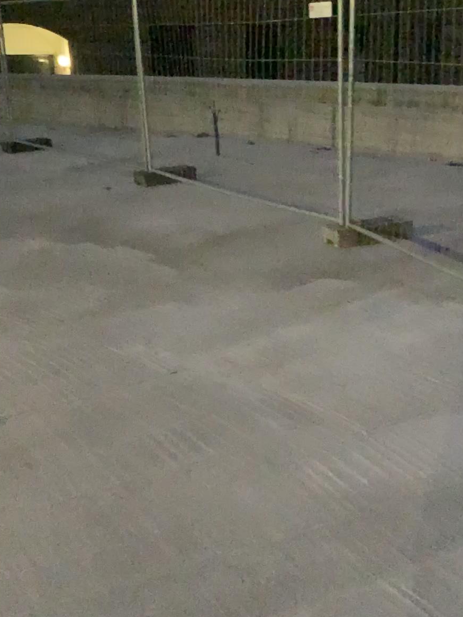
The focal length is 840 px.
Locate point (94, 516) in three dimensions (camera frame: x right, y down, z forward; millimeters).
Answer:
(-452, 690, 2814)

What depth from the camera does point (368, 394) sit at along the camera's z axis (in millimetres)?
3723

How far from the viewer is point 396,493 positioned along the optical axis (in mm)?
2901

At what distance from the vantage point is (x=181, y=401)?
3699 millimetres

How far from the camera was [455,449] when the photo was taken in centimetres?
319

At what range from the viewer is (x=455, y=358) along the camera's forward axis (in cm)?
409

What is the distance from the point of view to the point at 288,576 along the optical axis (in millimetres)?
2455

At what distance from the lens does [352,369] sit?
3995mm

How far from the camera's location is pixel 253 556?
101 inches

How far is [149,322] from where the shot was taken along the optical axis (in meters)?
4.74

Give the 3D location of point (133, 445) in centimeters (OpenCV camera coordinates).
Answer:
(-38, 54, 332)
